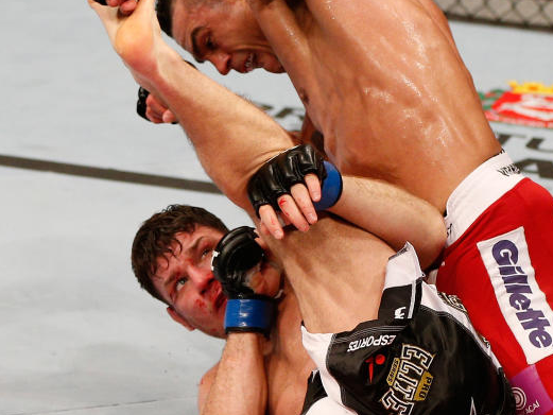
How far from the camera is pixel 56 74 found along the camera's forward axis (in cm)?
1029

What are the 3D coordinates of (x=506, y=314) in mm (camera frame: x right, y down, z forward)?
(407, 189, 4812)

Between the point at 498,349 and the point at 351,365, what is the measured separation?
56 centimetres

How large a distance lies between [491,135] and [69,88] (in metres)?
5.04

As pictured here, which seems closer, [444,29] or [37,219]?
[444,29]

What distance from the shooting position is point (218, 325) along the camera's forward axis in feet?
17.5

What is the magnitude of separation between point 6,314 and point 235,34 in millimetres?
1342

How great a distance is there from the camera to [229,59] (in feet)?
17.9

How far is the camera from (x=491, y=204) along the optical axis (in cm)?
485

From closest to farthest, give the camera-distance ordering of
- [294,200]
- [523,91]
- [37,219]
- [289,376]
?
[294,200] < [289,376] < [37,219] < [523,91]

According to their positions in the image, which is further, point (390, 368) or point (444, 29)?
point (444, 29)

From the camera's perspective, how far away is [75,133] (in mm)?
9018

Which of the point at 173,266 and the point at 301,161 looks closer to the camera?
the point at 301,161

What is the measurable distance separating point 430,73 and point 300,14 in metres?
0.31

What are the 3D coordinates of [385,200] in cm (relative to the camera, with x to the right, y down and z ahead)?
(18, -1, 458)

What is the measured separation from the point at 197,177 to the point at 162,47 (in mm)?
4170

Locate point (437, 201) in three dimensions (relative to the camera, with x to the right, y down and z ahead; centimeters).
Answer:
(29, -1, 494)

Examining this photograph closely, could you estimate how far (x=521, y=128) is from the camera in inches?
361

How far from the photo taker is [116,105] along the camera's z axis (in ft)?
31.6

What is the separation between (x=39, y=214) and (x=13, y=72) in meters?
2.75

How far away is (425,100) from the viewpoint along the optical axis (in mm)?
4919

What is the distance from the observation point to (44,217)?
762 cm

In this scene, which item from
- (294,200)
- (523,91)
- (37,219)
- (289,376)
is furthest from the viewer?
(523,91)
